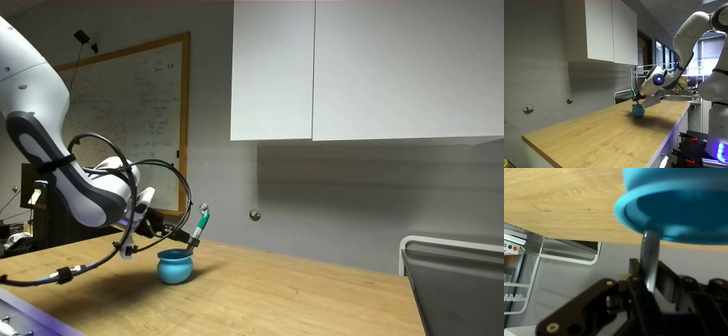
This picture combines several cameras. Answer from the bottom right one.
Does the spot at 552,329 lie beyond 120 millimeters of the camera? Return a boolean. false
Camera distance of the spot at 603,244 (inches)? roughly 42.7 inches
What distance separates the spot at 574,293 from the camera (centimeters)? roughly 115.0 centimeters
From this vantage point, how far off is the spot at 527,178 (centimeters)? roughly 25.6 centimeters
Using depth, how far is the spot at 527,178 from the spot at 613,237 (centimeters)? roughly 29.4 centimeters
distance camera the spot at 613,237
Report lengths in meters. roughly 0.519 meters
